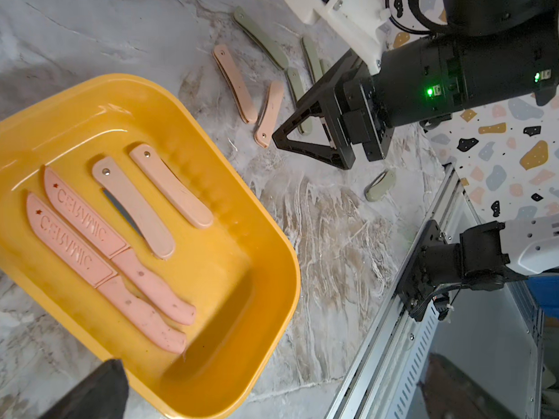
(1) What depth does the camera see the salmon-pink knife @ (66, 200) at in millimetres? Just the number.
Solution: 239
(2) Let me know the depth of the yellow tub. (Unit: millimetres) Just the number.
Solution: 318
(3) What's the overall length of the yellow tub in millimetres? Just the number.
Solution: 240
